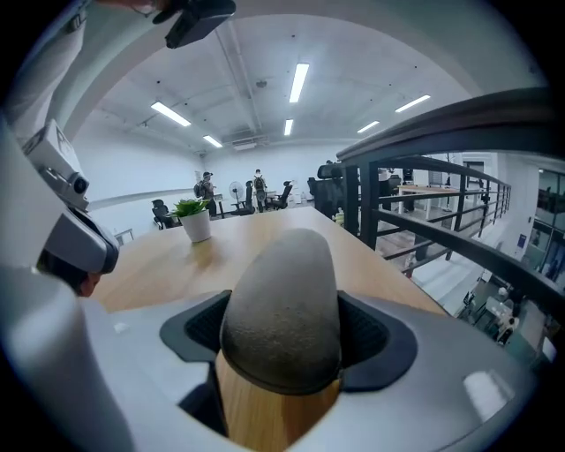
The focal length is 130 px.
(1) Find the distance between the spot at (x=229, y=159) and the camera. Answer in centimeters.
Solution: Looks like 483.0 cm.
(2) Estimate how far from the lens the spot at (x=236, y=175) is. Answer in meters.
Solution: 4.990 m.
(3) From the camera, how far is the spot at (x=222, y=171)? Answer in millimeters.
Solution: It's 4950 mm away.
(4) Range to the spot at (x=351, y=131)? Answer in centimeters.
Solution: Roughly 439.4 cm.
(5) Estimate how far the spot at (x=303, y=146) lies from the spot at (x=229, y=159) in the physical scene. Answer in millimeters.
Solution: Close to 2976 mm.
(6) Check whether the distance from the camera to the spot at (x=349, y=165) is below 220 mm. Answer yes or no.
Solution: no
